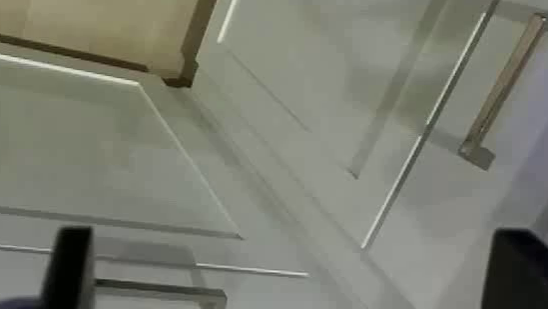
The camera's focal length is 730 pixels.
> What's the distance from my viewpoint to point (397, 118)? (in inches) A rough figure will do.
approximately 32 in
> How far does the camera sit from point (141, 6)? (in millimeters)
approximately 1317 mm
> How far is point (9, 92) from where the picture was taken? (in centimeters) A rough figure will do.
approximately 98 cm
